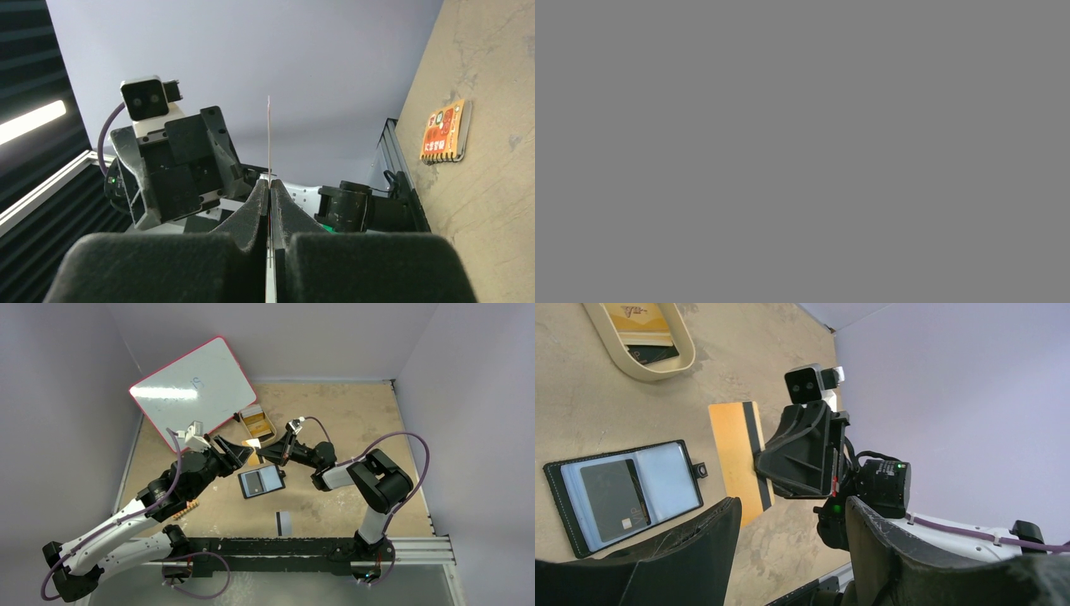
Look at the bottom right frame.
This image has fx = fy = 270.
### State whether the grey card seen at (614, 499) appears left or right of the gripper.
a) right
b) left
b) left

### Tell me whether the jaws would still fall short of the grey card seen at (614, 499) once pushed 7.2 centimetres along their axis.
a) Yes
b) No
a) Yes

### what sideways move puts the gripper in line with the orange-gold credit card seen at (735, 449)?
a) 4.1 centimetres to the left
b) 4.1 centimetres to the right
a) 4.1 centimetres to the left

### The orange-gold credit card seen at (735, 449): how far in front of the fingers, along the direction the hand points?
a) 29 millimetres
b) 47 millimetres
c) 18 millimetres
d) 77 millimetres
b) 47 millimetres

